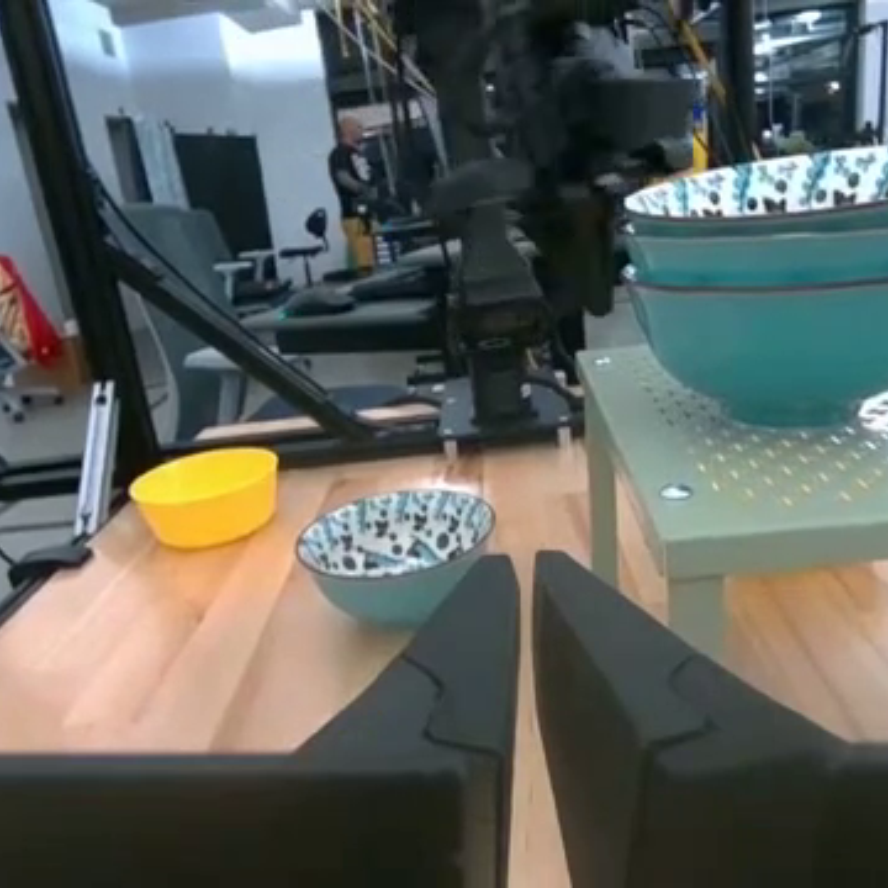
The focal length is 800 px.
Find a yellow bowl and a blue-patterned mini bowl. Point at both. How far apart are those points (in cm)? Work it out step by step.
Yellow bowl: pixel (205, 497), depth ≈ 60.8 cm
Blue-patterned mini bowl: pixel (770, 260), depth ≈ 23.1 cm
Offset across the image ≈ 29.3 cm
Depth offset = 60.8 - 23.1 = 37.7 cm
Straight-line distance = sqrt(offset across the image^2 + depth offset^2) = sqrt(29.3^2 + 37.7^2) = 47.7 cm
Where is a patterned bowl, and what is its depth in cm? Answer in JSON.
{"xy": [388, 551], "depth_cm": 52.2}
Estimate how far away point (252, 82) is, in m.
5.395
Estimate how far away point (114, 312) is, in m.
0.730
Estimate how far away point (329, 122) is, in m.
5.466
